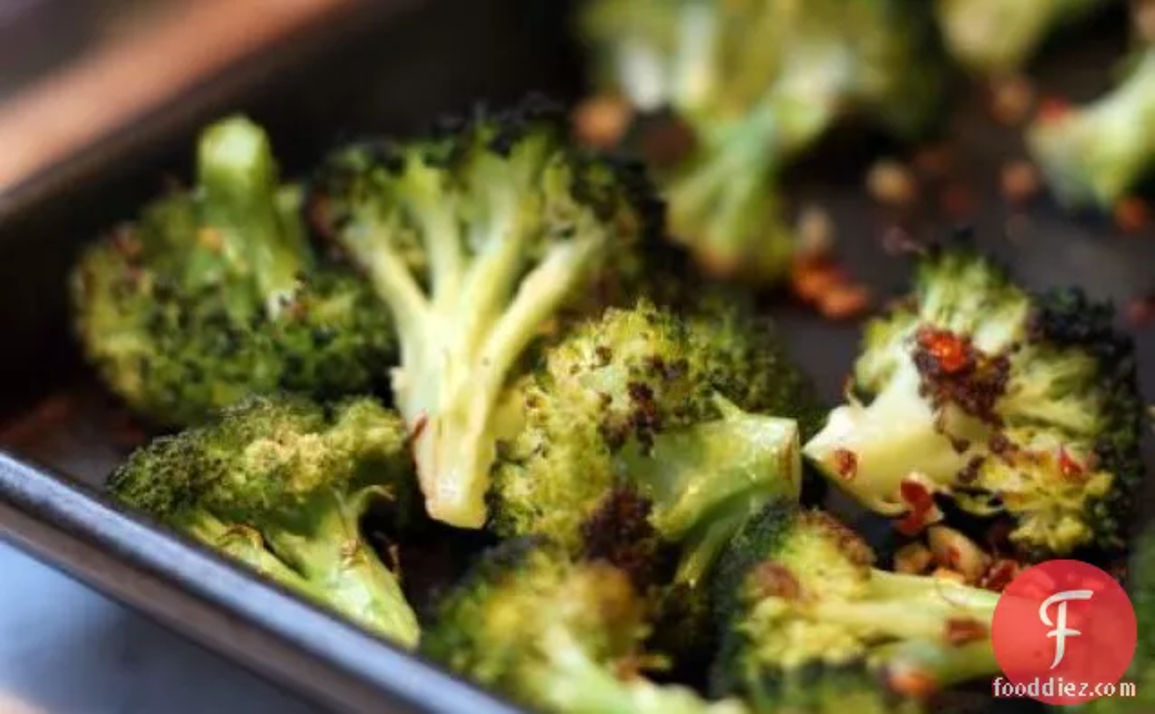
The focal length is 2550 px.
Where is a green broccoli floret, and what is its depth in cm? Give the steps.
Pixel: (482, 267)
Edge pixels: (431, 515), (525, 104)
Apparent span = √((525 − 431)² + (515 − 104)²) = 422 px
True span ≈ 6.2 cm
Distance = focal length × true span / apparent span = 2550 × 6.2 / 422 = 37.5 cm
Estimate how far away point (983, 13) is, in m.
0.47
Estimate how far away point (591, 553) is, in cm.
31.8
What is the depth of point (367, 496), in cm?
35.1
